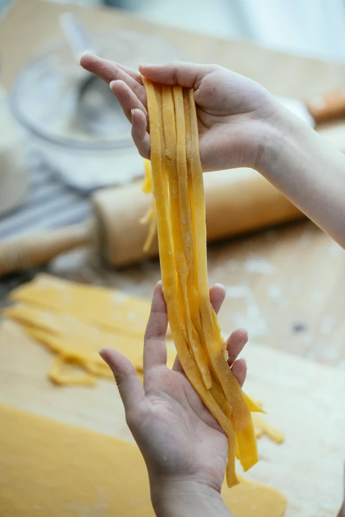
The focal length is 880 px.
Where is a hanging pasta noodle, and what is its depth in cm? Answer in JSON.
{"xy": [192, 269], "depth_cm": 73.5}
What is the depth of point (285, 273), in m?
1.007
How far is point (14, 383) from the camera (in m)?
0.892
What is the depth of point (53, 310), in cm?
96.9
